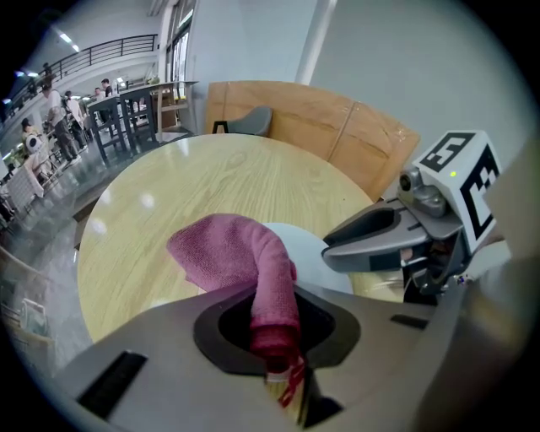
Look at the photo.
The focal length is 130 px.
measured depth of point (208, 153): 26cm
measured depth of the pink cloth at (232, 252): 11cm
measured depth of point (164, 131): 156cm
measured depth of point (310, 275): 13cm
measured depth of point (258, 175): 24cm
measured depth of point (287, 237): 15cm
